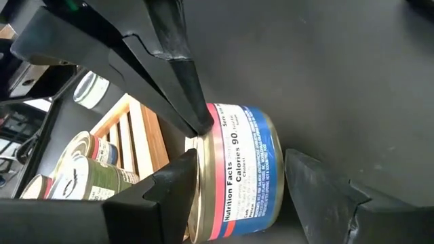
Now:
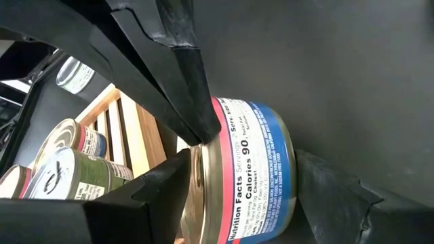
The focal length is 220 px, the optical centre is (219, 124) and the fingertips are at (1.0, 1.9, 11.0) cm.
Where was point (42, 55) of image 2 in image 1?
[67, 76]
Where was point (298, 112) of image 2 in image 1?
[288, 115]
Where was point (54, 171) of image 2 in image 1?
[71, 177]
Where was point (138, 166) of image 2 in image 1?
[144, 172]
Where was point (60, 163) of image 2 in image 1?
[76, 170]
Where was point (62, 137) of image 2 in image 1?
[78, 148]
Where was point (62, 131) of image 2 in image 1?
[79, 142]
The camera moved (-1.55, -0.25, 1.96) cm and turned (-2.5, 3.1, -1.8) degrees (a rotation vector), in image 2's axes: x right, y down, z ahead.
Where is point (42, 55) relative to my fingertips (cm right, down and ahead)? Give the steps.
Match in image 1: (67, 76)
Lens distortion: small
Corrected for the turn = (67, 76) rotated by (2.5, -3.1, 1.8) degrees = (49, 58)
Parallax in x = 49 − 42 = 7 px, too small to triangulate
Estimated depth ≈ 12.5 cm
Right of the camera = (x − centre x) × depth ÷ focal length = (42 − 219) × 12.5 ÷ 220 = -10.1 cm
Down from the camera = (y − centre y) × depth ÷ focal length = (55 − 124) × 12.5 ÷ 220 = -3.9 cm
Offset = (right, down, depth) − fingertips = (-10.1, -3.9, 12.5) − (1.0, 1.9, 11.0) = (-11.1, -5.8, 1.5) cm
Between the fingers? no
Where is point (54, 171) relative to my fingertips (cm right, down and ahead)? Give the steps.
Match in image 1: (71, 177)
Lens distortion: small
Corrected for the turn = (71, 177) rotated by (2.5, -3.1, 1.8) degrees = (53, 164)
Parallax in y = 164 − 171 = -7 px, too small to triangulate
Estimated depth ≈ 19.5 cm
Right of the camera ≈ -14.8 cm
Down from the camera ≈ 4.2 cm
Offset = (right, down, depth) − fingertips = (-14.8, 4.2, 19.5) − (1.0, 1.9, 11.0) = (-15.8, 2.3, 8.5) cm
Between the fingers? no
